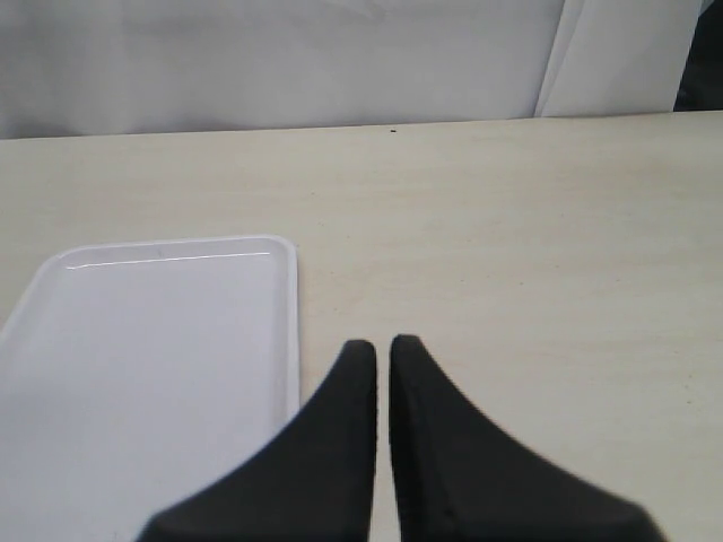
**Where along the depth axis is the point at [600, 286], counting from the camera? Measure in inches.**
17.7

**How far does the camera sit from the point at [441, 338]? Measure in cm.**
39.9

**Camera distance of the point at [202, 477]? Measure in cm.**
31.4

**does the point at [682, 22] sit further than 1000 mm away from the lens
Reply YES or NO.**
NO

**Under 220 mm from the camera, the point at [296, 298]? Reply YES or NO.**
NO

